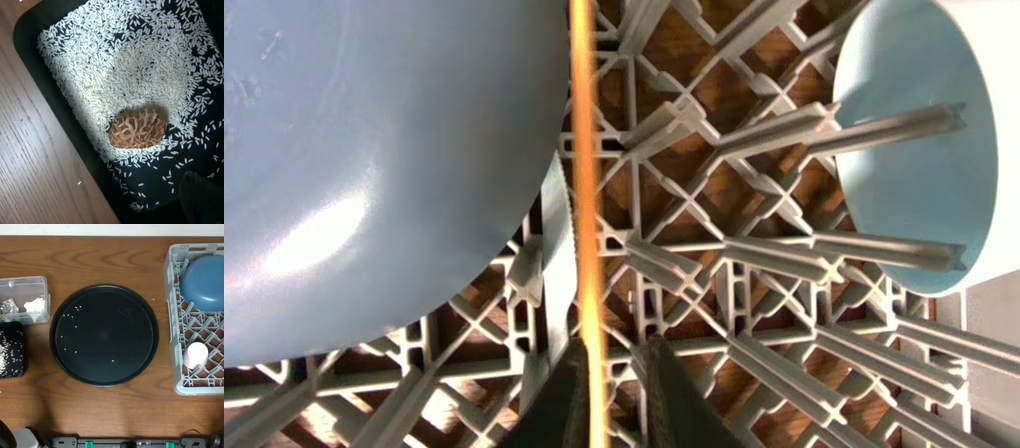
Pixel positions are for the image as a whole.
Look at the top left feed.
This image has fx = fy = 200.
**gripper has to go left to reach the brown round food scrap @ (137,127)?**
no

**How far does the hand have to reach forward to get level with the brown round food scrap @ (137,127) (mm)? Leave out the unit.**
109

